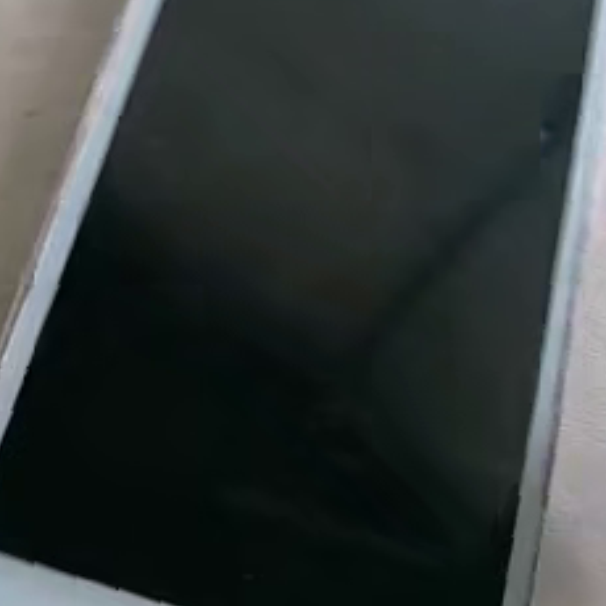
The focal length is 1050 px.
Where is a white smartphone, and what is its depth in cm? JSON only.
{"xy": [230, 570], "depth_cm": 9.3}
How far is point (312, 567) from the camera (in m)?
0.094
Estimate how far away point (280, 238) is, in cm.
10.7
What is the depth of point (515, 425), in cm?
10.3
